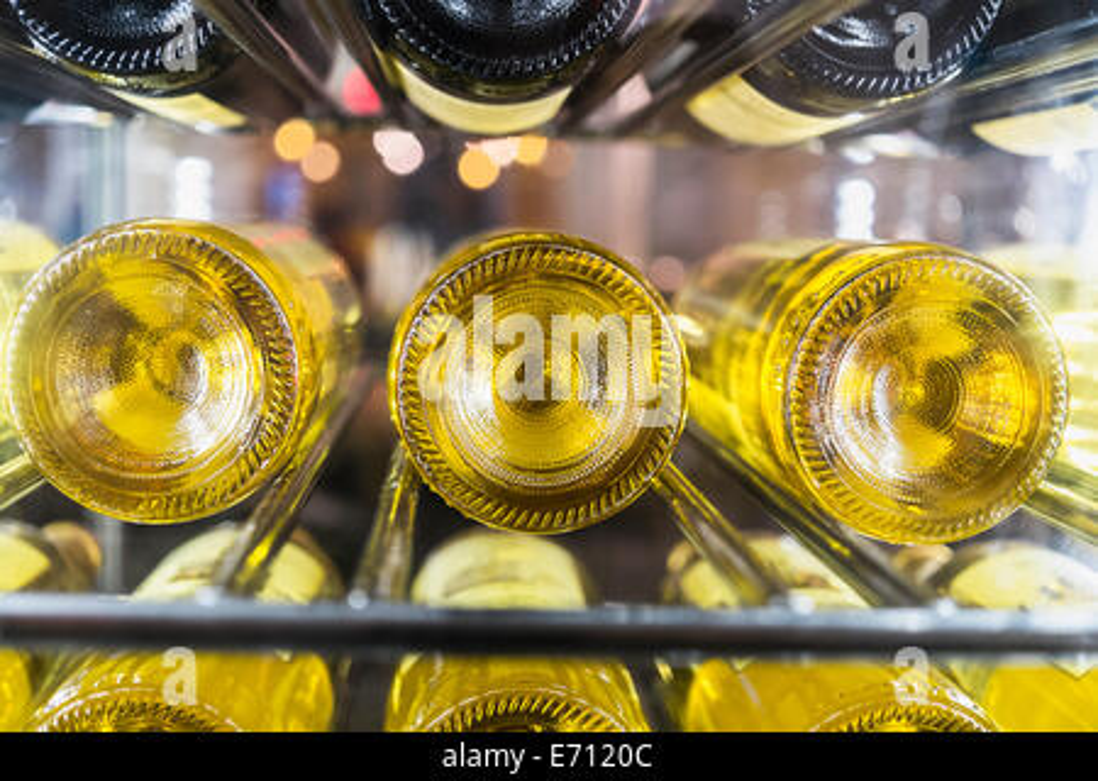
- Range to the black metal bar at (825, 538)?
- I'd say 308 mm.
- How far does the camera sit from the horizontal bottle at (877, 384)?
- Estimated at 301 mm.
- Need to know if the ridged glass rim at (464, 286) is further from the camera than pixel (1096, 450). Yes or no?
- no
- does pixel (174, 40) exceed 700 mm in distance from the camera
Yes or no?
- no
